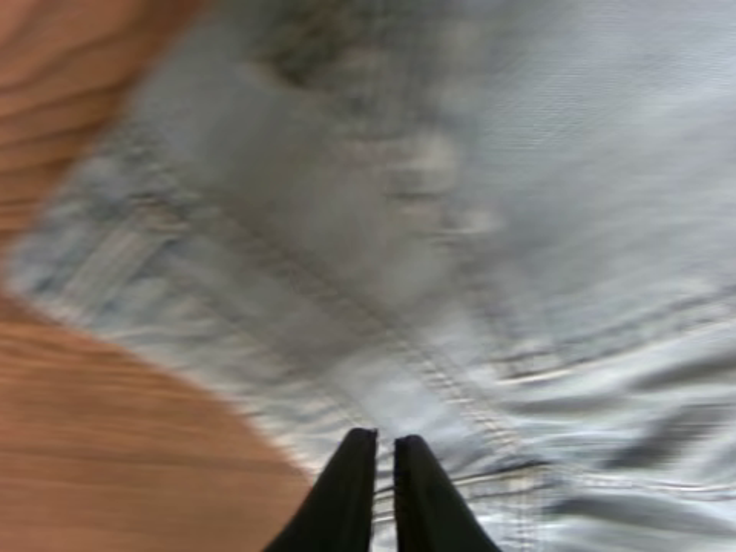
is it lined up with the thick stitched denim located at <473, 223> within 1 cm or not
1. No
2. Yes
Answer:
1. No
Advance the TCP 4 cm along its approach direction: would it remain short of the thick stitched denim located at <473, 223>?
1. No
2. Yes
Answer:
2. Yes
